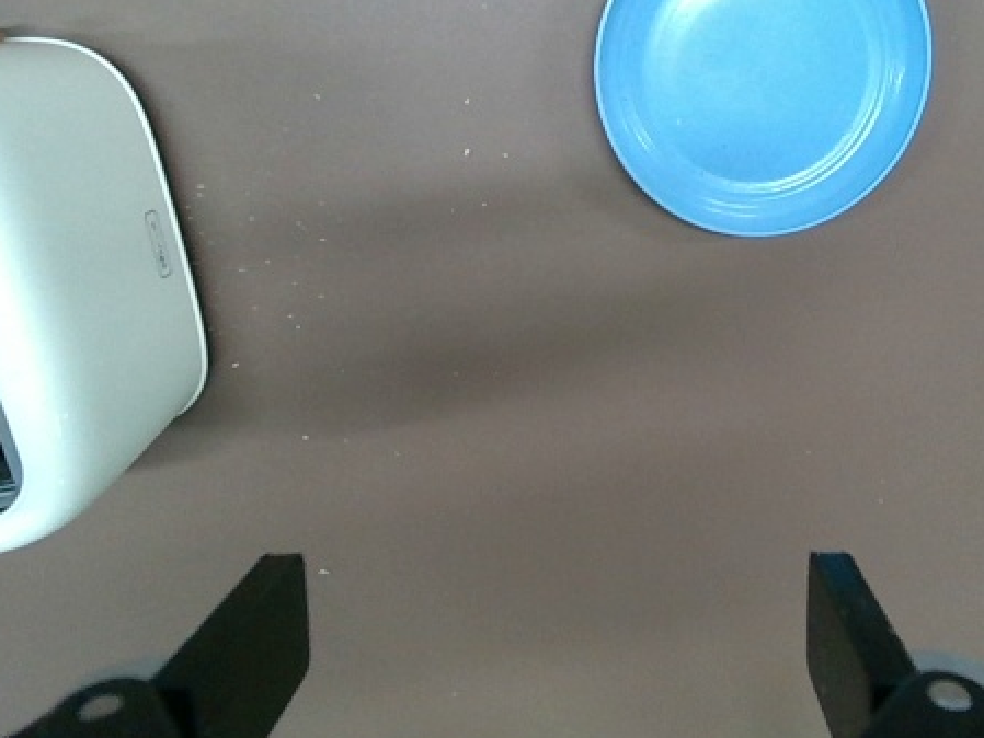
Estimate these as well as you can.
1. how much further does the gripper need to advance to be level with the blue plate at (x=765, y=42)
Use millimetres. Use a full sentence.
The fingertips would come level with the blue plate at (x=765, y=42) after a forward move of 350mm.
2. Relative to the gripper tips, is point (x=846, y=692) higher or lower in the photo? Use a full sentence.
In the photo, point (x=846, y=692) appears lower than the gripper tips.
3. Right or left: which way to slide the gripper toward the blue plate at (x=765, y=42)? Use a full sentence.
The lateral correction needed for the blue plate at (x=765, y=42) is to the right.
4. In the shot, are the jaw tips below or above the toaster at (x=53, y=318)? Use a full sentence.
The jaw tips appear below the toaster at (x=53, y=318) in the shot.
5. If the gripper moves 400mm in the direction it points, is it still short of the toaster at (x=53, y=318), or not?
no
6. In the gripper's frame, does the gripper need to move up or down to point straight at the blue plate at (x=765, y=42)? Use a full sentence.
In the end effector's frame, pointing straight at the blue plate at (x=765, y=42) requires the gripper to move up.
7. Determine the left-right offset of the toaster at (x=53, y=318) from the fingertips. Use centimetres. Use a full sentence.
The lateral move that lines the hand up with the toaster at (x=53, y=318) is 23.3cm to the left.
